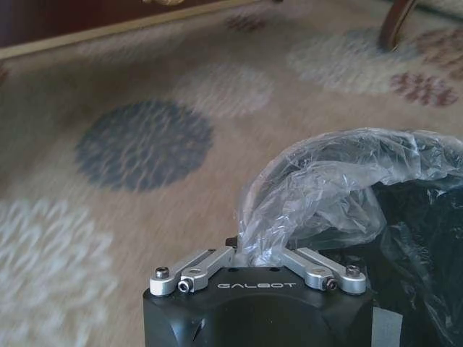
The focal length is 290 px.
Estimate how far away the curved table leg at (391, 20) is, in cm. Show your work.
Real span ~ 7.2 cm
Opposite edges: (385, 18), (402, 25)
Apparent span = sqrt((402 - 385)**2 + (25 - 18)**2) = 18 px
Distance from the camera = focal length * real span / apparent span = 290 * 7.2 / 18 = 116.0 cm
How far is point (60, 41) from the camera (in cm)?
49.0
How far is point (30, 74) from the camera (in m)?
1.010
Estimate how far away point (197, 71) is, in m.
1.034
